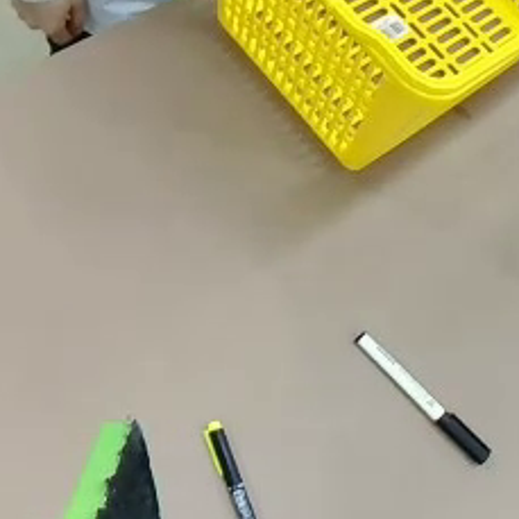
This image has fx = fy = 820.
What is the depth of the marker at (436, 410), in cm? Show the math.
Actual span ≈ 13.7 cm
Edges: (360, 334), (485, 459)
Span in pixels = sqrt((485 - 360)^2 + (459 - 334)^2) = 177 px
Depth = focal length * actual span / span in pixels = 820 * 13.7 / 177 = 63.5 cm
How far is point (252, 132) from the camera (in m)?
0.68
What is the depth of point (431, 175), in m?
0.71
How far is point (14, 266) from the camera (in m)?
0.57
